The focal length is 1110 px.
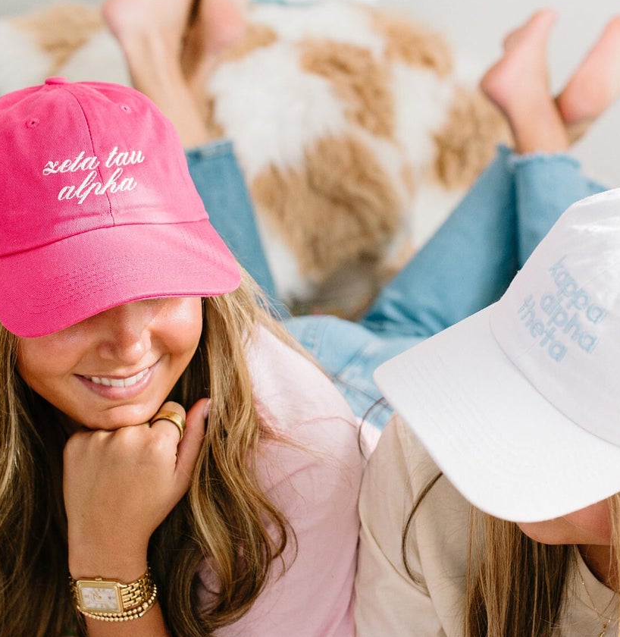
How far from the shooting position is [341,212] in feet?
5.04

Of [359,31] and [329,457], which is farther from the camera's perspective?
[359,31]

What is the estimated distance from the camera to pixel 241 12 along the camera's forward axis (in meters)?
1.50

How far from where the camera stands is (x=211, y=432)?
2.68 ft

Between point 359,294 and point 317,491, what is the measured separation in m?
0.83

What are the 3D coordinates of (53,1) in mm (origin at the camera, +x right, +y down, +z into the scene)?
(-468, -576, 2055)

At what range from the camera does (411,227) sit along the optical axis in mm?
1587

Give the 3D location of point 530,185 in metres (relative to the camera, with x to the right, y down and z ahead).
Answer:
(0.26, -0.16, 1.32)

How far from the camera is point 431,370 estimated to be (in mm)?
680

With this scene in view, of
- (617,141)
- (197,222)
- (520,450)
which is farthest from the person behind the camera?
(617,141)

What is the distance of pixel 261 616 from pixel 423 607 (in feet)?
0.41

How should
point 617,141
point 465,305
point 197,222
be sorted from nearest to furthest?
point 197,222
point 465,305
point 617,141

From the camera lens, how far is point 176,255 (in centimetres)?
75

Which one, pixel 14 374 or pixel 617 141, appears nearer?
pixel 14 374

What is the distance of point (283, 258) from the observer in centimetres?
152

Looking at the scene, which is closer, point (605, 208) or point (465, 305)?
point (605, 208)

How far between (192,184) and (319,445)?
22 cm

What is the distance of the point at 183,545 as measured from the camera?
86 cm

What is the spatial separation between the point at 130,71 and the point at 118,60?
13 centimetres

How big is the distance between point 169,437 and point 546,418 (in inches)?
11.6

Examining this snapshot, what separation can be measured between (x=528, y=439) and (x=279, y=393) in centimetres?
29

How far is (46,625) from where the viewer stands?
94 cm

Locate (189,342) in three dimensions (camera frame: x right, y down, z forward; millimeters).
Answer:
(-86, 17, 791)
